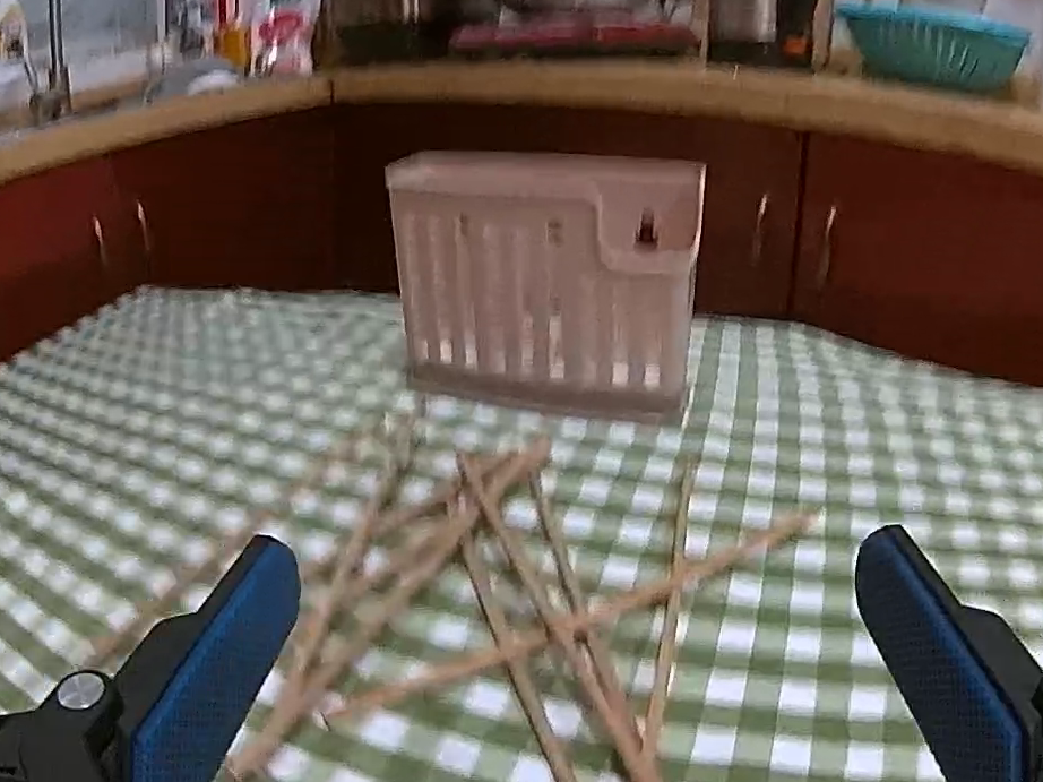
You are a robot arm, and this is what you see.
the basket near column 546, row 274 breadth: 180 millimeters
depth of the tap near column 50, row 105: 916 millimeters
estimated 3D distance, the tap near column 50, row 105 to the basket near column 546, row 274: 1127 millimeters
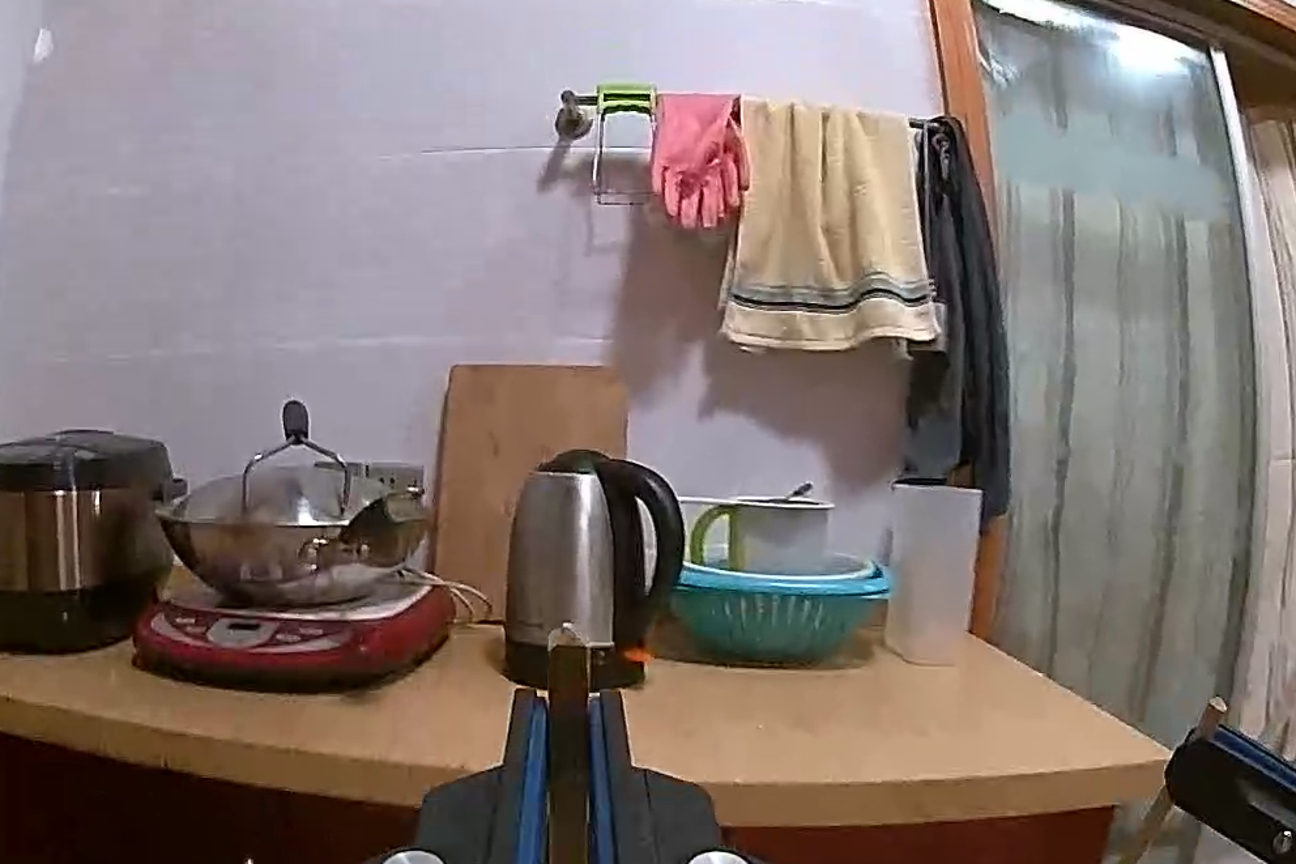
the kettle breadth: 172 millimeters
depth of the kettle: 788 millimeters
